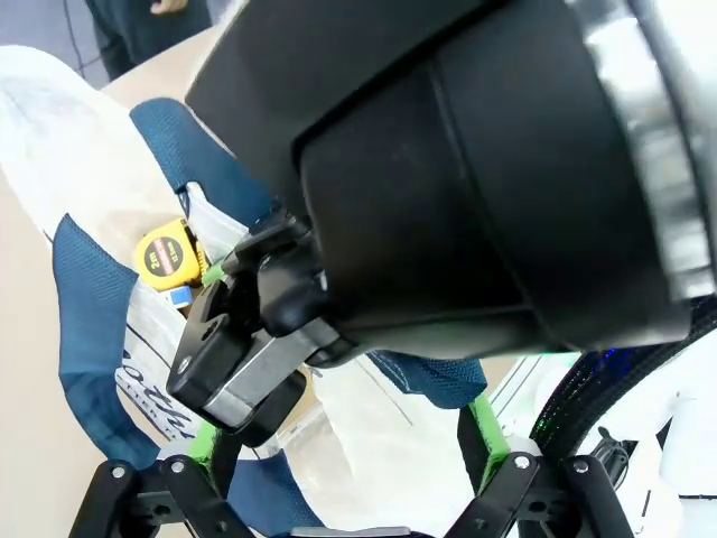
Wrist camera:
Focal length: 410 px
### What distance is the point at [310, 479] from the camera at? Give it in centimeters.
40.6 centimeters

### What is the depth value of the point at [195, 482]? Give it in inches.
3.3 inches

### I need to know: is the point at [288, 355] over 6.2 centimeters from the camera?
yes

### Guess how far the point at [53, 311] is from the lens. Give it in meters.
0.329 meters

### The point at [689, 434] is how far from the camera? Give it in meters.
0.409 meters

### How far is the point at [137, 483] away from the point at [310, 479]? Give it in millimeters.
364 millimeters

